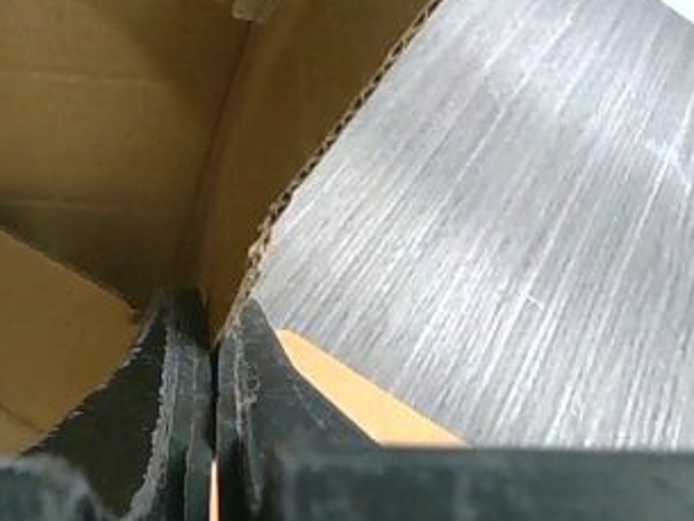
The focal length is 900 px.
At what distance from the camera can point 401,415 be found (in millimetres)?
241

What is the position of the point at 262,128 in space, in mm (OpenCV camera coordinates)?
(-11, -17, 117)

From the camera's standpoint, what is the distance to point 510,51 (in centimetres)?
39.4

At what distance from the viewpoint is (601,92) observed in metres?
0.406

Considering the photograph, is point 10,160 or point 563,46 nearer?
point 10,160

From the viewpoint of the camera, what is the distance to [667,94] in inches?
16.99

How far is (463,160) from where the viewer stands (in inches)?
13.22

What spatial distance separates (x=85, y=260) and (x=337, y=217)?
0.126m

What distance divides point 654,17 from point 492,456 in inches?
18.86

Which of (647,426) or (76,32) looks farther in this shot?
(647,426)

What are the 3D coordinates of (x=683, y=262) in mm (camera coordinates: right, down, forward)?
(127, 0, 359)

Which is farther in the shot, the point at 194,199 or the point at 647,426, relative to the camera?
the point at 647,426

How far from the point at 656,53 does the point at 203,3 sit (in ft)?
1.199

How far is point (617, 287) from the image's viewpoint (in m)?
0.333

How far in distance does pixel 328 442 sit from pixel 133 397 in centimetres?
2.4

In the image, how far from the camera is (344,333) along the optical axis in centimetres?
26.5

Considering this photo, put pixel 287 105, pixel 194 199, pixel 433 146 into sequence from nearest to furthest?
pixel 287 105 < pixel 194 199 < pixel 433 146

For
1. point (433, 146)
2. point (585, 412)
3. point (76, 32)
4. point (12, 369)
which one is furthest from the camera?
point (433, 146)

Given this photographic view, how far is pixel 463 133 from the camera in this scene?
0.346m

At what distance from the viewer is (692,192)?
39.0cm

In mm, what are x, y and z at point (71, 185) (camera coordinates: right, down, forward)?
(-52, -14, 162)

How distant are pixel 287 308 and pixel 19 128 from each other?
0.396ft

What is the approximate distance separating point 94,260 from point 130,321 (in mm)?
14
